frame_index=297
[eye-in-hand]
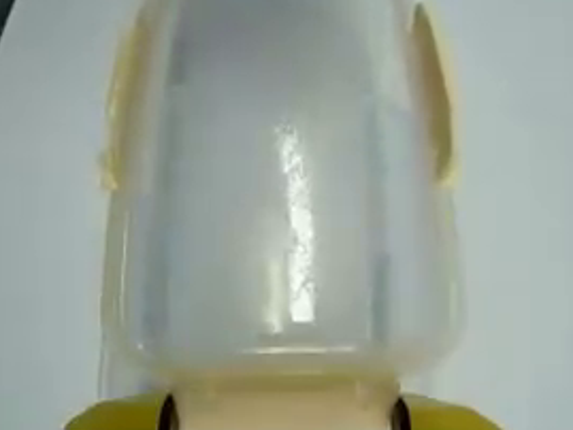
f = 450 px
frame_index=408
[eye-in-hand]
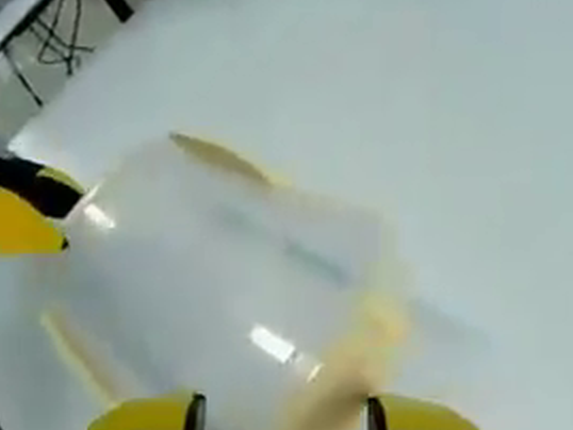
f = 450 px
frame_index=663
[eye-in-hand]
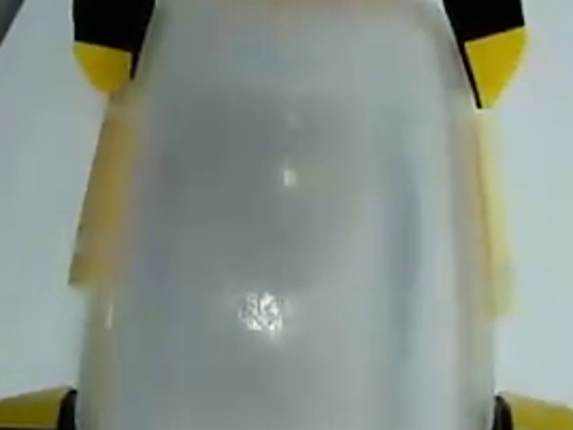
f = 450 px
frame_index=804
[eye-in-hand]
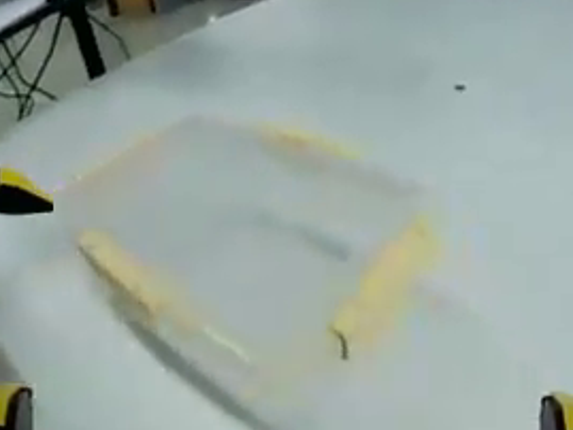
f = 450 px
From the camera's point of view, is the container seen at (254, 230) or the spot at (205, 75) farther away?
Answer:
The spot at (205, 75)
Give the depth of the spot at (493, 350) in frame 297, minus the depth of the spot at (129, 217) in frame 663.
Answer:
0.043 m
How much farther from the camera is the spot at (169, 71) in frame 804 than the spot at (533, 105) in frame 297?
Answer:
0.341 m
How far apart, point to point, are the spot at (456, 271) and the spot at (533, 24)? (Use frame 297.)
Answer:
0.197 m
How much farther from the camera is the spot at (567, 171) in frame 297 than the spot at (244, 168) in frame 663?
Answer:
0.069 m
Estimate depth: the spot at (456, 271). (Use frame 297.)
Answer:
0.208 m
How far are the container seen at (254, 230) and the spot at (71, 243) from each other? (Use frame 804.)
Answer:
0.142 m
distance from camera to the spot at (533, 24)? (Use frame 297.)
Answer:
0.267 m
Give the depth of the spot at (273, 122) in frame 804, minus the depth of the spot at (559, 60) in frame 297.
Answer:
0.152 m
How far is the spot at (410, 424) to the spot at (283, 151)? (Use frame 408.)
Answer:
0.231 m
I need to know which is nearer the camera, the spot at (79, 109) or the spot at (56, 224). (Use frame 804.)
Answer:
The spot at (56, 224)
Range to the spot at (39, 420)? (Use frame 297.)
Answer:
0.178 m
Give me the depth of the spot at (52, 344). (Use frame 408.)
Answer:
0.291 m
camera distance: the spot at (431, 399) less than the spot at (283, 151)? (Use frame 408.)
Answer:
Yes
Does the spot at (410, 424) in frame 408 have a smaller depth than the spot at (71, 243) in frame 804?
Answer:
Yes
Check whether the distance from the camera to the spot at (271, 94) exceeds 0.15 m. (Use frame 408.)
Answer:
Yes
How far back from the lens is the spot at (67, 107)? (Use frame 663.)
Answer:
0.200 m
